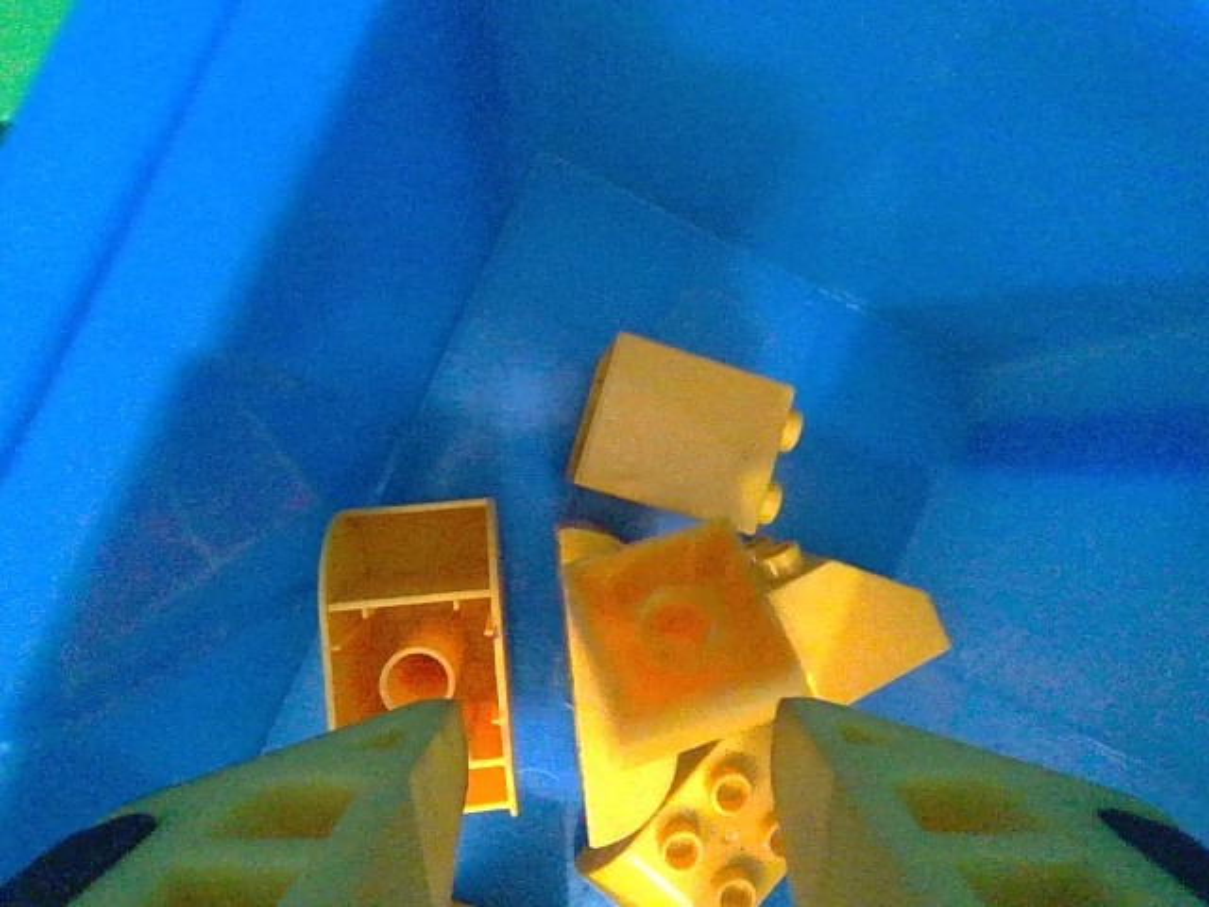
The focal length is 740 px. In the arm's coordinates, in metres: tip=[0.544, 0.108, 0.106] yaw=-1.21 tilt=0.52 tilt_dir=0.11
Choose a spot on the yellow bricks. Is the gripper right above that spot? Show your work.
Yellow bricks: pixel (681, 633)
Going straight down, the gripper lands at: (598, 693)
Gap right in the picture: about 0.014 m
Gap up in the picture: about 0.009 m
Picture right, in the arm's axes = (cos(yaw), sin(yaw)) = (cos(-1.21), sin(-1.21)) = (0.353, -0.936)
Picture up, in the arm's axes = (-sin(yaw), cos(yaw)) = (0.936, 0.353)
Move = gap right * picture right + gap up * picture up = 0.014 * (0.353, -0.936) + 0.009 * (0.936, 0.353) = (0.013, -0.010) m
Goal = tip + move = (0.544, 0.108) + (0.013, -0.010) = (0.557, 0.098) m
Distance to move = sqrt(0.013^2 + (-0.010)^2) = 0.016 m
Lined up (within 0.02 m)? 0.016 < 0.02, so yes
